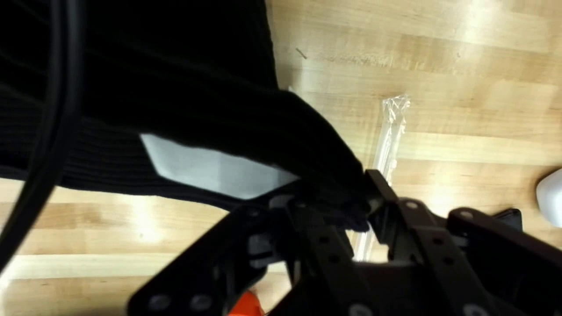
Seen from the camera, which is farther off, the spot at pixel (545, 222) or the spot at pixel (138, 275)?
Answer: The spot at pixel (545, 222).
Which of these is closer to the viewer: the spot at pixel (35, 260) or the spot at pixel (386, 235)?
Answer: The spot at pixel (386, 235).
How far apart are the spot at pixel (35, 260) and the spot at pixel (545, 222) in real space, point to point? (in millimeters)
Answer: 521 millimetres.
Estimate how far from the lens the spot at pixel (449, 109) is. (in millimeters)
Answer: 285 millimetres.
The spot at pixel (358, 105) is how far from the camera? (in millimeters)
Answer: 266 millimetres.
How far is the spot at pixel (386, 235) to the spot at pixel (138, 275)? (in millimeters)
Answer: 251 millimetres.
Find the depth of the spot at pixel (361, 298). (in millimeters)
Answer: 72 millimetres.
